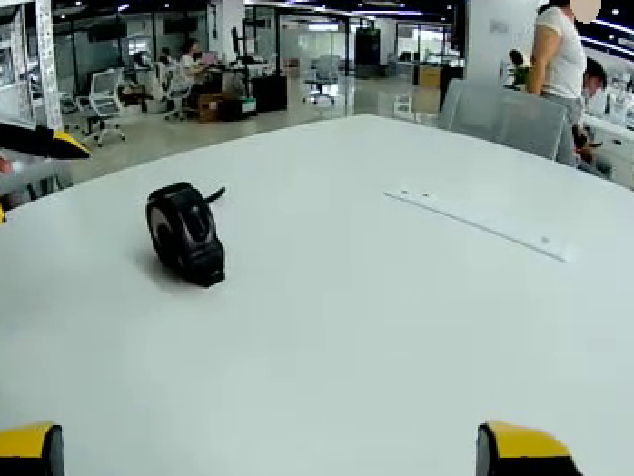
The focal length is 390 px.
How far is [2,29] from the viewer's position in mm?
1000

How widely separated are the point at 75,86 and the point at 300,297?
6096mm

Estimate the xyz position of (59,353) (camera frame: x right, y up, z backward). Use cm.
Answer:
(-21.0, -9.5, -25.5)

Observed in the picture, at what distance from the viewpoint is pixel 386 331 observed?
0.310 m

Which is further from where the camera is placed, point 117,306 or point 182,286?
point 182,286

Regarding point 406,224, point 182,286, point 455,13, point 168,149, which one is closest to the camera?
point 182,286

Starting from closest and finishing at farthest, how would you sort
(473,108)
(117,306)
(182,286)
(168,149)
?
(117,306), (182,286), (473,108), (168,149)

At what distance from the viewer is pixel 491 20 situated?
15.792 feet

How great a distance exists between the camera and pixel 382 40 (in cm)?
567.8

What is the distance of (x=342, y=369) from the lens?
27.2 centimetres

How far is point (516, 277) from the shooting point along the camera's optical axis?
15.34 inches

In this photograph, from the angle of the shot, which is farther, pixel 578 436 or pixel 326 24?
pixel 326 24

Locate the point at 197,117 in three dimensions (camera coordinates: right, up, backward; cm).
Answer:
(-163.0, 169.4, -497.7)

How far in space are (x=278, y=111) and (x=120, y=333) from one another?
528.1 cm

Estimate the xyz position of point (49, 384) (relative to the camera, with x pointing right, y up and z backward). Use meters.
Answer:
(-0.200, -0.112, -0.225)

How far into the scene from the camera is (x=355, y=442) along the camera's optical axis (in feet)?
0.710

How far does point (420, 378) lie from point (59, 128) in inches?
43.65

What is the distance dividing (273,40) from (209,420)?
250.78 inches

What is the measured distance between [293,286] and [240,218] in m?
0.161

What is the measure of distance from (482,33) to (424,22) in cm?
103.4

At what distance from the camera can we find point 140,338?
28.4cm

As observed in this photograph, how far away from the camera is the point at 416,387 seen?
25.7 cm

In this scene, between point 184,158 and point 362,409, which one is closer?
point 362,409
